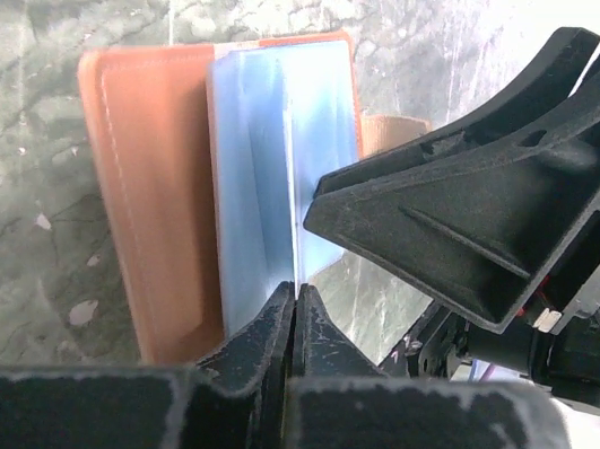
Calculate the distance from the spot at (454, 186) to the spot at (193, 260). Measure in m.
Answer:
0.091 m.
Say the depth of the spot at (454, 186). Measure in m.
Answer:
0.145 m.
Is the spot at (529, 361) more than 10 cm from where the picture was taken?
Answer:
Yes.
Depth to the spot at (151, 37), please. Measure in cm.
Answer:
13.7 cm.
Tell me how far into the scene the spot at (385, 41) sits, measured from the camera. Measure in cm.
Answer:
24.0 cm.
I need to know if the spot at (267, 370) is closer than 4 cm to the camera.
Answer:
No.
